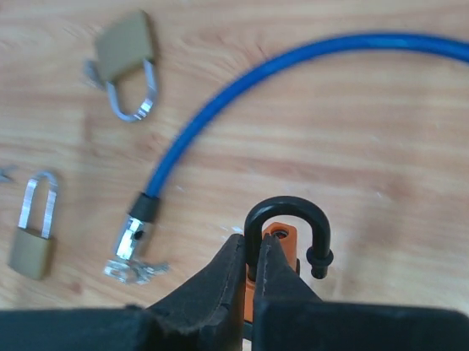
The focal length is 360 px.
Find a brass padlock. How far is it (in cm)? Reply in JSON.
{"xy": [31, 251], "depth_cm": 38.5}
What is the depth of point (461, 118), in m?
0.24
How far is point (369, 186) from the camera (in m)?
0.26
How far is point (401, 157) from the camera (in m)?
0.25
